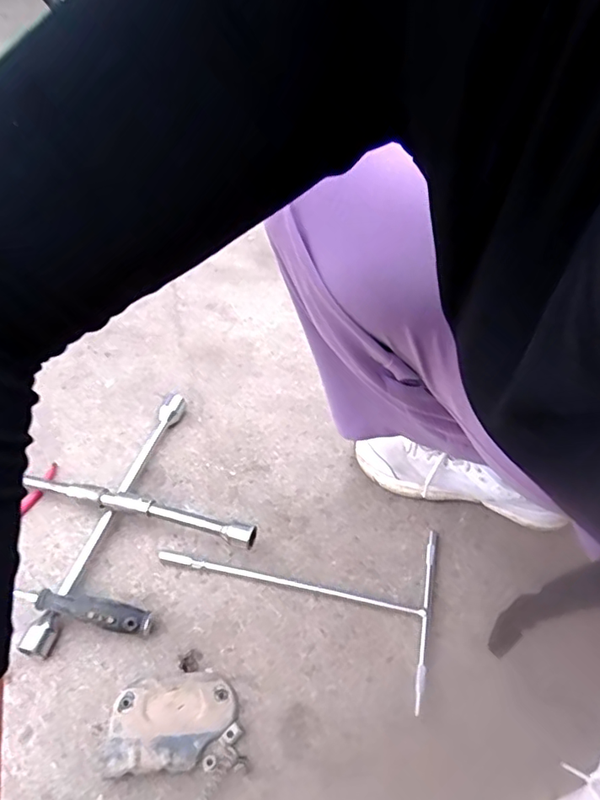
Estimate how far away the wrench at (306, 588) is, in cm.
59.2
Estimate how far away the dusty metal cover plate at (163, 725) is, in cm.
50.2
